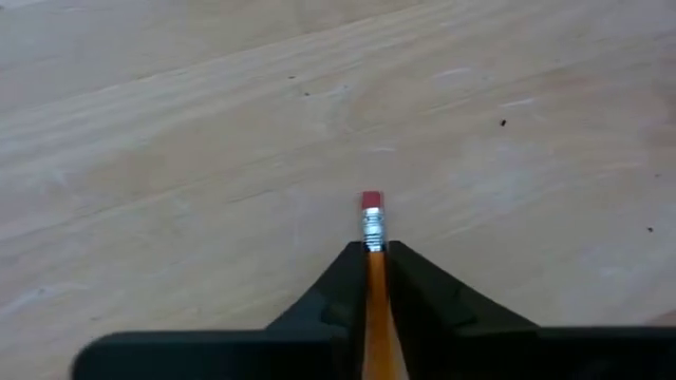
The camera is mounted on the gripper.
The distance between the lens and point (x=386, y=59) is five inches.
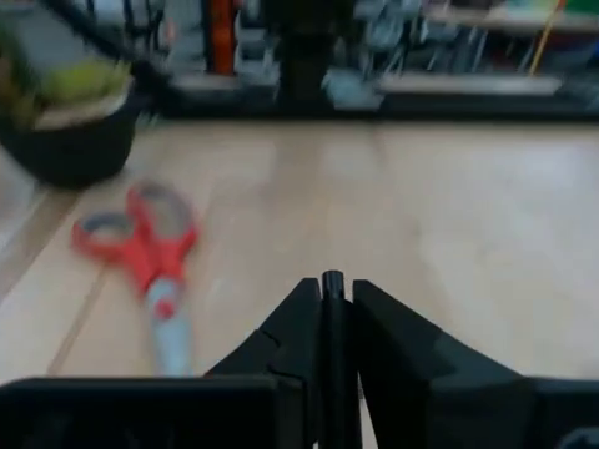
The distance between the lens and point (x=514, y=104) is eighteen inches.
